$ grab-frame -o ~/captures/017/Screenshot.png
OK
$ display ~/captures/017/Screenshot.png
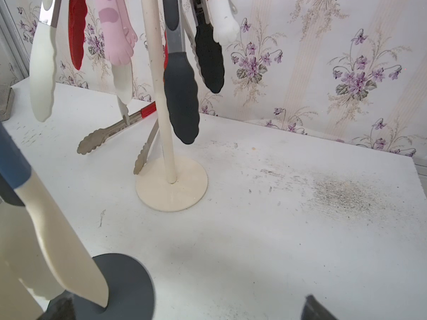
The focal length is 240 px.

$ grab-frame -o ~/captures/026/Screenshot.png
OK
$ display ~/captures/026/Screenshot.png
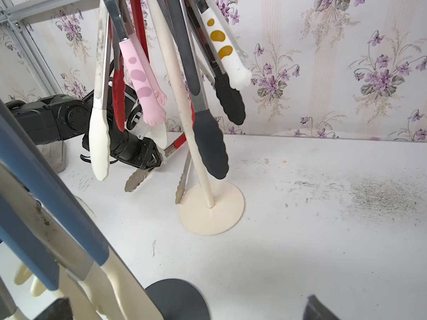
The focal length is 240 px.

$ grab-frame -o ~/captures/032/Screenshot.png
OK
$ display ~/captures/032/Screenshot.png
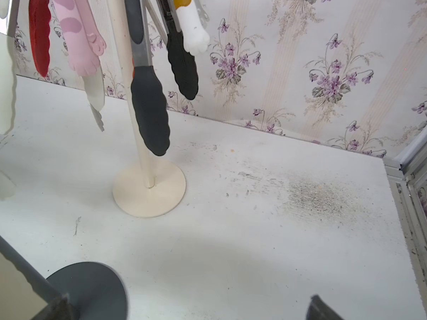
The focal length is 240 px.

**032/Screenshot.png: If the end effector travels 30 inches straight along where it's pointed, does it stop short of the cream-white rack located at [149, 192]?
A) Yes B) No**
B

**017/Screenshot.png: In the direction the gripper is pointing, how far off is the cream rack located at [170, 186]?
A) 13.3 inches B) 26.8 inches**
A

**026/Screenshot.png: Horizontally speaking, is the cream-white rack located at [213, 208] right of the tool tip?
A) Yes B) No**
A

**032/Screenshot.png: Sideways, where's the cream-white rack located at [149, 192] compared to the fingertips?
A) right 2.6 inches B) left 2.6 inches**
B

